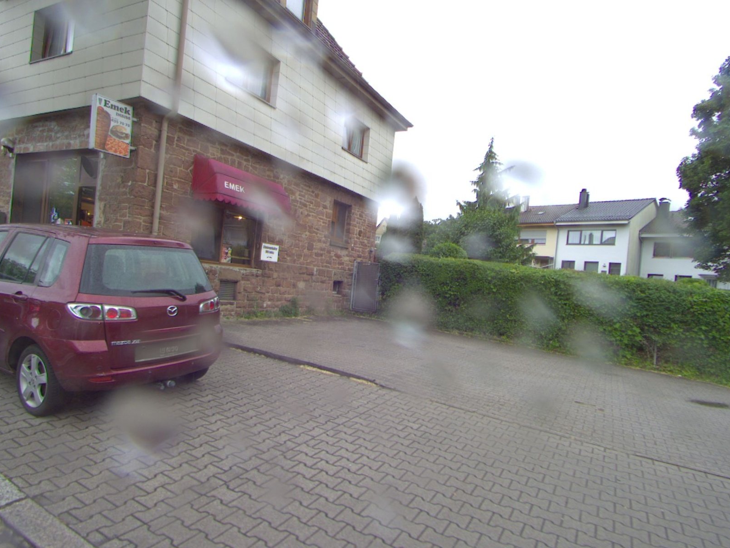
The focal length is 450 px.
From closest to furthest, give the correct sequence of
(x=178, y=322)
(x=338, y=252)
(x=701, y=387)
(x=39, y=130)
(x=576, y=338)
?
(x=178, y=322) < (x=701, y=387) < (x=39, y=130) < (x=576, y=338) < (x=338, y=252)

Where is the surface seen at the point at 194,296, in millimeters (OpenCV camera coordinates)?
(-1604, 208, 4239)

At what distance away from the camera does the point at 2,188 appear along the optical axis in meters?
10.5

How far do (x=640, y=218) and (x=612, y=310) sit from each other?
108 feet

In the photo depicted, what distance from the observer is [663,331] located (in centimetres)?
1059

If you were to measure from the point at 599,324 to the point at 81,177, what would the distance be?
12.3 meters

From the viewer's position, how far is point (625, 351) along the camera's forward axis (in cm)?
1093

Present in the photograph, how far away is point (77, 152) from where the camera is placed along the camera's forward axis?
9.36 meters

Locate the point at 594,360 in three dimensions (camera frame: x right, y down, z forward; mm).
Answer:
(5646, 2059, 11015)

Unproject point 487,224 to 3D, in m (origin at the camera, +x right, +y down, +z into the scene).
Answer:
(5.11, -1.98, 18.92)

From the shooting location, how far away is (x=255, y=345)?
718cm

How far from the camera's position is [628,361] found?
10.8 meters

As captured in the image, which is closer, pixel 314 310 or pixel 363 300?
pixel 314 310

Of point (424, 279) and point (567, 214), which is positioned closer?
point (424, 279)

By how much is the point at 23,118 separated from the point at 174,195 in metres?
4.24

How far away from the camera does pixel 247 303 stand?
35.0 feet

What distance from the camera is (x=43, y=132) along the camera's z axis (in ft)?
32.3

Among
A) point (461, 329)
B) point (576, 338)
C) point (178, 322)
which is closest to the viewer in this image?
point (178, 322)

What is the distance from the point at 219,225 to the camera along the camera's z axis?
10.2 meters

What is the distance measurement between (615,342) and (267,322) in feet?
27.6

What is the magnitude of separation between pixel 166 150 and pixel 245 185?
1601 mm

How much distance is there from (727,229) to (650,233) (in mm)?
17248

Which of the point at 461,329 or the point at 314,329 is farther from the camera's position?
the point at 461,329
